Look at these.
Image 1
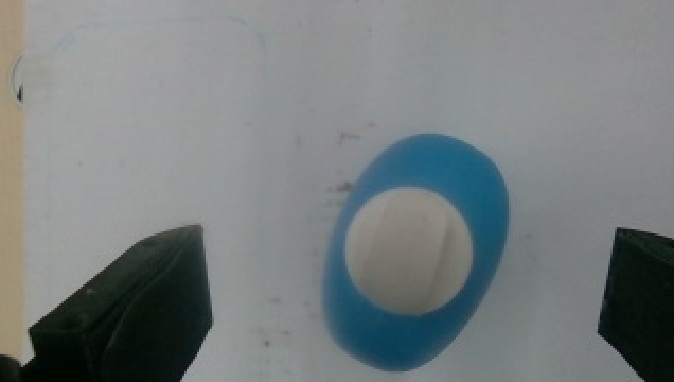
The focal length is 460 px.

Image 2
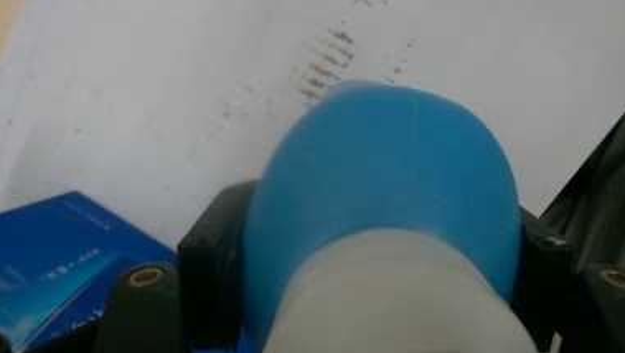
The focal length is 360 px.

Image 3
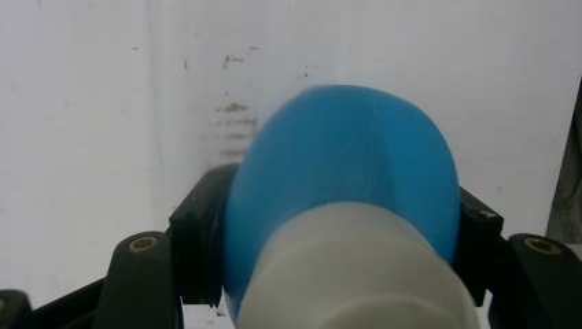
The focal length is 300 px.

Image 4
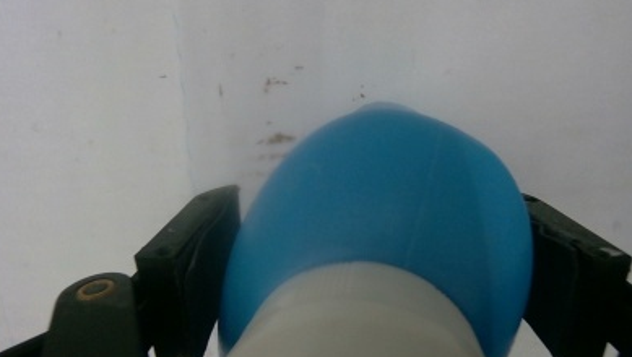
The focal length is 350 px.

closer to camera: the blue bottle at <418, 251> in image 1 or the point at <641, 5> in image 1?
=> the blue bottle at <418, 251> in image 1
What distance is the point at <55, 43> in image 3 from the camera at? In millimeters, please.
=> approximately 220 mm
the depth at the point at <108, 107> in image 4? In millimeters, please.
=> approximately 238 mm
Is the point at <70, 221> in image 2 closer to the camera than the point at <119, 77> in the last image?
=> no
